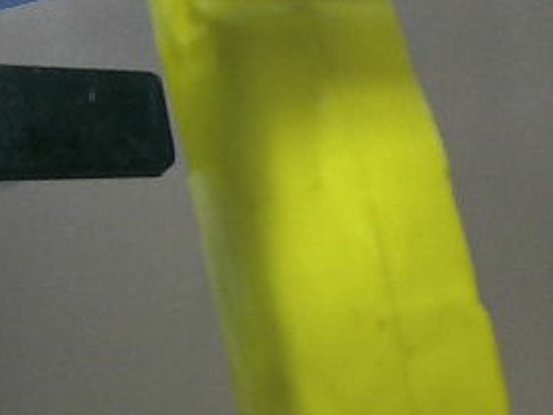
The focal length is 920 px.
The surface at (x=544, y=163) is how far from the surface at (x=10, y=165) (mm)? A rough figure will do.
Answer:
231 mm or so.
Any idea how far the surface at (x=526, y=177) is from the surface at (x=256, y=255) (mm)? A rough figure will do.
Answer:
249 mm
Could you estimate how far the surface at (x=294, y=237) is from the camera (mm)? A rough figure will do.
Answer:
129 mm, roughly.
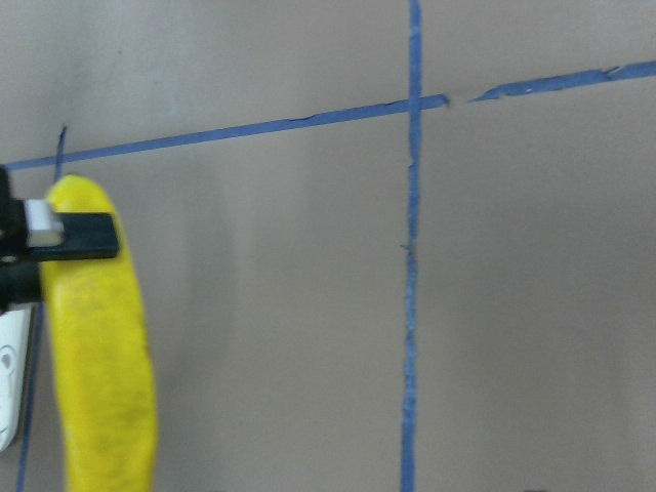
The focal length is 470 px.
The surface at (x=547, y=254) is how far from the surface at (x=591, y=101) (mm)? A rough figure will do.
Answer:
106 mm or so.
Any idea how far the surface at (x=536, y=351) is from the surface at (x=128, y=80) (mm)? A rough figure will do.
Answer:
463 mm
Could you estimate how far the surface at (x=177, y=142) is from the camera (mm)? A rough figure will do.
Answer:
458 mm, roughly.
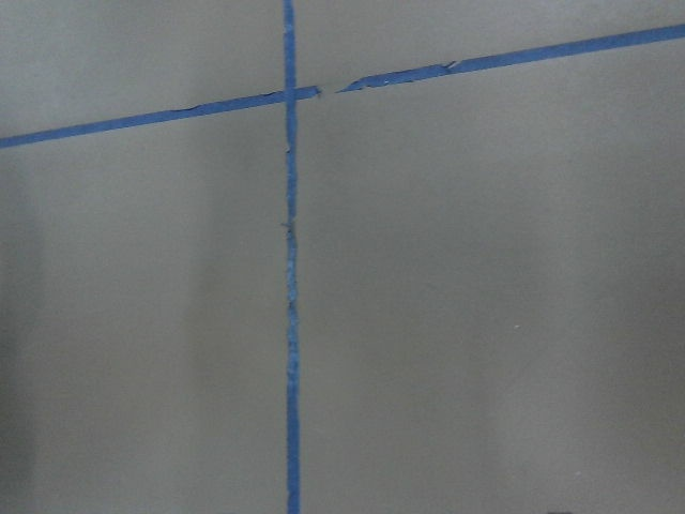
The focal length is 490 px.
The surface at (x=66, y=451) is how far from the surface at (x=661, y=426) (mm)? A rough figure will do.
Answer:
452 mm or so.
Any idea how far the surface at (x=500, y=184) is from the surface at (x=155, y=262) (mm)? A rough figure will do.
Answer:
286 mm
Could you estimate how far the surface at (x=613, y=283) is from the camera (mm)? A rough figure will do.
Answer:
331 mm, roughly.
